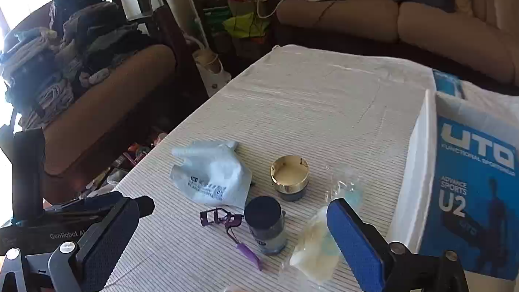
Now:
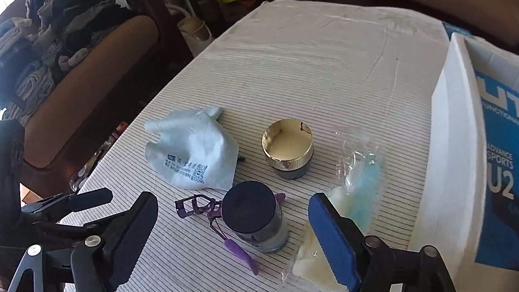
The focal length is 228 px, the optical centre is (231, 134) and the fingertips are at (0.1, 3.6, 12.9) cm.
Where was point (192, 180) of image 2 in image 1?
[212, 197]
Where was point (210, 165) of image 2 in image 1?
[229, 186]
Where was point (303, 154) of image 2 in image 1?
[301, 181]
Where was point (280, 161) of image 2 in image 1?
[283, 186]
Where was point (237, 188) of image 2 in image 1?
[254, 201]
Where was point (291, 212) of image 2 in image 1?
[289, 225]
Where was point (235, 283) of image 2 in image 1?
[243, 278]
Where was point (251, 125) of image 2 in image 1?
[261, 158]
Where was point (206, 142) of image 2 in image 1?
[226, 169]
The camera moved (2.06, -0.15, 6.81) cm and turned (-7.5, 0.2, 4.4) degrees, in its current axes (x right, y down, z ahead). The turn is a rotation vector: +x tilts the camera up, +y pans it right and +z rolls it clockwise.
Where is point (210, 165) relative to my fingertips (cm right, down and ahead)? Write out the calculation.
Match in image 1: (229, 186)
Lens distortion: small
With the camera's turn undone = (229, 186) rotated by (7.5, -0.2, -4.4) degrees = (231, 155)
Disparity in x = 231 - 210 = 21 px
Pixels from centre = 231 - 231 = 0 px
Depth = (focal length * move right - pixels from centre * move ahead) / disparity = (228 * 2.06 - 0 * 6.81) / 21 = (469.68 - 0) / 21 = 469.68 / 21 = 22.4 cm
Right of the camera = (x - centre x) * depth / focal length = (210 - 231) * 22.4 / 228 = -2.1 cm
Down from the camera = (y - centre y) * depth / focal length = (165 - 134) * 22.4 / 228 = 3.0 cm
From the fingertips = (right, down, depth) - fingertips = (-2.1, 3.0, 22.4) - (0.1, 3.6, 12.9) = (-2.2, -0.6, 9.5) cm
Between the fingers? no
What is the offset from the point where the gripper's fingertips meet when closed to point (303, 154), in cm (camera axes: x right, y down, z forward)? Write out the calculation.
Match in image 1: (301, 181)
Lens distortion: small
With the camera's turn undone = (301, 181) rotated by (7.5, -0.2, -4.4) degrees = (301, 145)
Disparity in y = 145 - 154 = -9 px, too small to triangulate
Depth by eye: about 18.4 cm
Right of the camera: about 6.1 cm
Down from the camera: about 1.7 cm
From the fingertips = (right, down, depth) - fingertips = (6.1, 1.7, 18.4) - (0.1, 3.6, 12.9) = (6.0, -1.9, 5.5) cm
Between the fingers? no
